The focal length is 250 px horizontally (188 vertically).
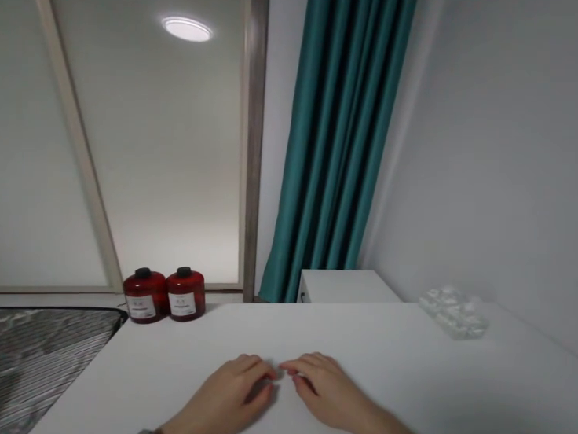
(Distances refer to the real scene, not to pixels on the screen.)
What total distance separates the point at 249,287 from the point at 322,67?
156.0 centimetres

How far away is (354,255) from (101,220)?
4.934 feet

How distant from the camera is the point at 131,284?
500 mm

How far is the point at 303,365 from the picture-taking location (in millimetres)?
368

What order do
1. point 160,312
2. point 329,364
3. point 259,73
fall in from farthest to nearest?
point 259,73, point 160,312, point 329,364

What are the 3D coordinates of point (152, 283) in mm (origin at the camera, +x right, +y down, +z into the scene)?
(-279, 182, 508)

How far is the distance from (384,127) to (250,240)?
1.005 m

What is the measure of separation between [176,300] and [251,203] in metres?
0.884

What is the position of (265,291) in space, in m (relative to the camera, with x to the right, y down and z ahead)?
(-0.148, 0.617, 1.508)

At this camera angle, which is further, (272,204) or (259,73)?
(272,204)

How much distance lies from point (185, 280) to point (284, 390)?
306mm

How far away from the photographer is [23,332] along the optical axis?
72.1cm

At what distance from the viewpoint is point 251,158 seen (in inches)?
48.18

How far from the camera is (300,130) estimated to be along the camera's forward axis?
104.7 cm

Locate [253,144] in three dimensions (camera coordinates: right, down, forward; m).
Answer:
(-0.166, -0.447, 1.180)

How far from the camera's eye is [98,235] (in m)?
1.531

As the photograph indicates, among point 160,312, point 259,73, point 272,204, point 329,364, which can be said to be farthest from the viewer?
point 272,204

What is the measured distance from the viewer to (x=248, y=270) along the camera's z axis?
151.7cm

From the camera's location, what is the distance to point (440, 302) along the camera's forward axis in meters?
0.585

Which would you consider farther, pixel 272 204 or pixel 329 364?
pixel 272 204

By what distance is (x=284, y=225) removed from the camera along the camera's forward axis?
4.141 feet

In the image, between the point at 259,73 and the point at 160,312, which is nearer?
the point at 160,312

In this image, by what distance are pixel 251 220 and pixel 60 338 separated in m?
0.906
